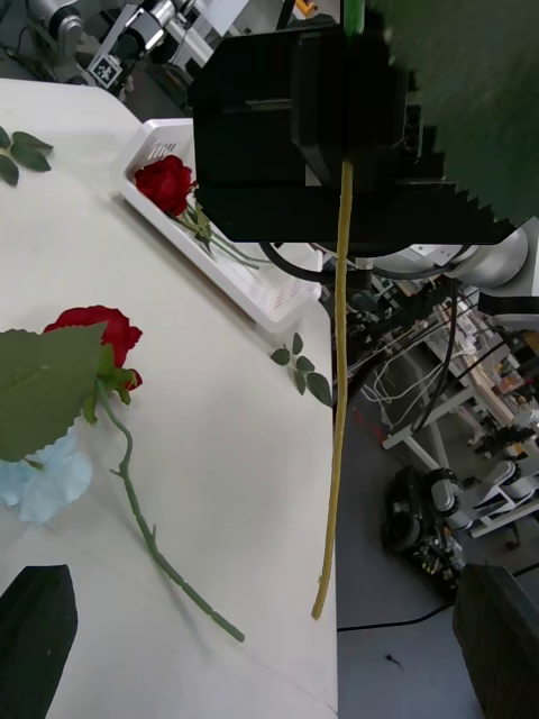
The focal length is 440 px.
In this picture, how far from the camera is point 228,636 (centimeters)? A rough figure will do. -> Approximately 35 centimeters
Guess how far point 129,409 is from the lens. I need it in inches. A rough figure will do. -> Approximately 17 inches
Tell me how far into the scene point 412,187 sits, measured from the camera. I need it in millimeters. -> Approximately 138 millimeters
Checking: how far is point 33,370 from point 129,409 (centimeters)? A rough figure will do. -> Approximately 20 centimeters
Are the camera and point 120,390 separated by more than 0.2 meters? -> Yes
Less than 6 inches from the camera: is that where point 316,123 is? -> Yes
